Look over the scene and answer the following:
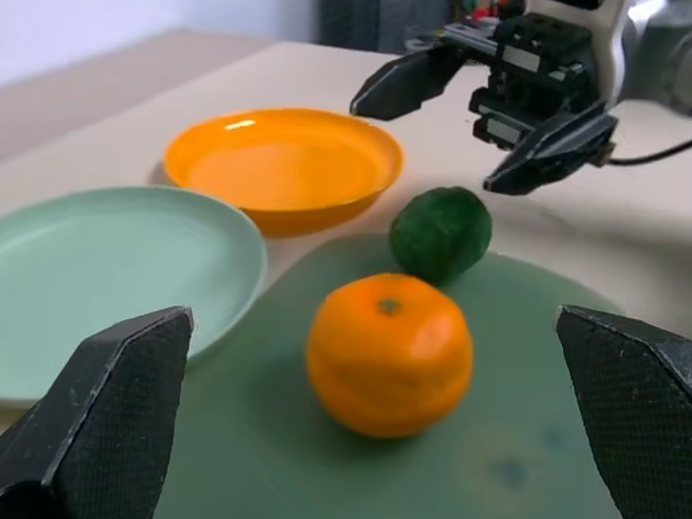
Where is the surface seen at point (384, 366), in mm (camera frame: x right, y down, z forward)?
(15, 43, 210)

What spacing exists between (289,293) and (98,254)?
140 millimetres

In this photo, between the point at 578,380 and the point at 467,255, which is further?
the point at 467,255

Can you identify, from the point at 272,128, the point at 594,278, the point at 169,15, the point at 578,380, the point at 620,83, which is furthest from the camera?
the point at 169,15

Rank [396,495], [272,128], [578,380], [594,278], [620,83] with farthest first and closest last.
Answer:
[272,128] > [594,278] > [620,83] > [396,495] > [578,380]

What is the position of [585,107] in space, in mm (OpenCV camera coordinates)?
(116, -74, 263)

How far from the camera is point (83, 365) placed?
6.9 cm

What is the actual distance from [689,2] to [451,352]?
0.777ft

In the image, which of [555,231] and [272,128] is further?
[272,128]

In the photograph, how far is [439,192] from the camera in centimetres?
31.5

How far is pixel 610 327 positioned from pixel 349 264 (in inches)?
10.37

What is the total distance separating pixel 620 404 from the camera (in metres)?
0.081

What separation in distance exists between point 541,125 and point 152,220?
26.6 cm

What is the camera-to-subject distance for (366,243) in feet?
1.205

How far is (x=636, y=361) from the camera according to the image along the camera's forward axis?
0.078 meters

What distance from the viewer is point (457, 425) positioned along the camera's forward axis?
9.52 inches

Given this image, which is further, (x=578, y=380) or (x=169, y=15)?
(x=169, y=15)

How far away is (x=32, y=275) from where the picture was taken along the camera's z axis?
0.335m

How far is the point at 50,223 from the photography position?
0.375 metres

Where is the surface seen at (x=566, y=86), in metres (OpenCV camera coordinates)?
(0.103, -0.081, 0.253)

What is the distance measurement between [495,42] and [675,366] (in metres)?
0.249

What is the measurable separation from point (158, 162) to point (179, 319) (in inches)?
17.02

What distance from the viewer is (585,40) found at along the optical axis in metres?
0.264
